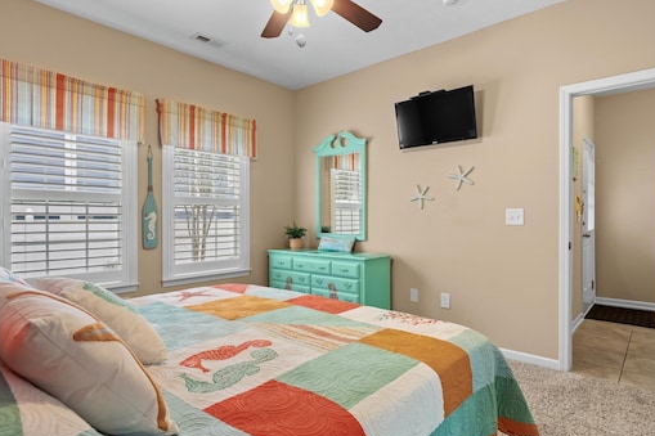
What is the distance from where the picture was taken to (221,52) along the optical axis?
3.71 m

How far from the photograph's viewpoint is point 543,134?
3.05 meters

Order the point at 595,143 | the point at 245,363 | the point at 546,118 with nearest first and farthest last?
1. the point at 245,363
2. the point at 546,118
3. the point at 595,143

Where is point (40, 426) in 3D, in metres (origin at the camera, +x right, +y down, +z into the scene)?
(-0.47, 0.34, 0.62)

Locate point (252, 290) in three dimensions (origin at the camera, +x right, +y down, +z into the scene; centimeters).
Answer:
(-48, 47, 250)

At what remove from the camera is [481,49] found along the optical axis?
334 centimetres

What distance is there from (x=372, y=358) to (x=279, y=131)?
3.68m

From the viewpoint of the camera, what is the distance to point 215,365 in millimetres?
1270

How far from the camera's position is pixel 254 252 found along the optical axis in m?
4.29

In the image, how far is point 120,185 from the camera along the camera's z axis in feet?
10.6

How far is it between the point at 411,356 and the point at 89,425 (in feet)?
3.22

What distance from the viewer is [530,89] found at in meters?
3.12

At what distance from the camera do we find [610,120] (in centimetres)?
518

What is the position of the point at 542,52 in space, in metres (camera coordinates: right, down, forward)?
(1.65, -1.28, 3.06)

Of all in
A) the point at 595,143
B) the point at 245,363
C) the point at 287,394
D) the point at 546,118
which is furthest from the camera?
the point at 595,143

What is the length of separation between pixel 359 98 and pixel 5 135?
3060 millimetres

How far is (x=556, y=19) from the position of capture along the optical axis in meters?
2.99

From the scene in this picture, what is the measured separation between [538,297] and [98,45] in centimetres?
401

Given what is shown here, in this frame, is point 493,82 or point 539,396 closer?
point 539,396

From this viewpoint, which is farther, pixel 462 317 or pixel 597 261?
pixel 597 261

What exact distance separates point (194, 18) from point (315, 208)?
7.45 feet

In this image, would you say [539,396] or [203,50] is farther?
[203,50]

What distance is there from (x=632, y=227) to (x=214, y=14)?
17.9ft
